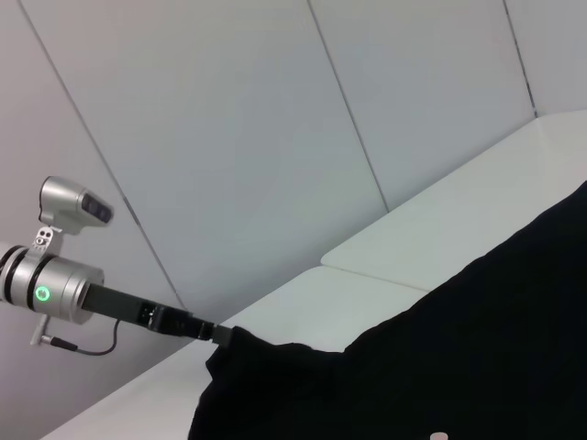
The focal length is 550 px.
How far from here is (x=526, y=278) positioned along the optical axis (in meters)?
0.59

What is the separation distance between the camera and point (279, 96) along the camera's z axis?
0.88m

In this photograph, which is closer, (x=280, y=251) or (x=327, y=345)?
(x=327, y=345)

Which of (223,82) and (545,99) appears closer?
(223,82)

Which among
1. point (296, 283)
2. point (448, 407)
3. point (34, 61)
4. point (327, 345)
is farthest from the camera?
point (296, 283)

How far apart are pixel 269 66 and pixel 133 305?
1.558ft

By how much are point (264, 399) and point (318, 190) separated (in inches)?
17.23

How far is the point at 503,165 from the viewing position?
0.95 meters

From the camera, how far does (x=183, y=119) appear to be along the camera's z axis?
2.710ft

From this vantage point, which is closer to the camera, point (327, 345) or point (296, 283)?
point (327, 345)

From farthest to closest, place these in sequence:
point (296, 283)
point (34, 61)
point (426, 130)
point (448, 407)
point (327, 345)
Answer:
point (426, 130)
point (296, 283)
point (34, 61)
point (327, 345)
point (448, 407)

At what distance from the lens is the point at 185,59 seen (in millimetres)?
813

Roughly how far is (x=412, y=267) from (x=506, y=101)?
511 millimetres

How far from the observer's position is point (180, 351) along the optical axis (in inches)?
31.22

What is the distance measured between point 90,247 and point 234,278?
0.728 ft

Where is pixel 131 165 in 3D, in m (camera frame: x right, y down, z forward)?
(-0.242, -0.082, 0.807)

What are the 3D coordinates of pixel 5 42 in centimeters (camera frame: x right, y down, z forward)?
(-37.6, -23.0, 71.7)

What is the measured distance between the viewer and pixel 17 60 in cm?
72.7

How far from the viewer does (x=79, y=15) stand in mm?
747

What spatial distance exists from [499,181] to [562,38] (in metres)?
0.31

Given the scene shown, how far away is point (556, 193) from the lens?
0.77 metres

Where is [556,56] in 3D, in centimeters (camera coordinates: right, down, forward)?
(46.5, -30.0, 101.6)

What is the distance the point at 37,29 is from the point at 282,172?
397 millimetres
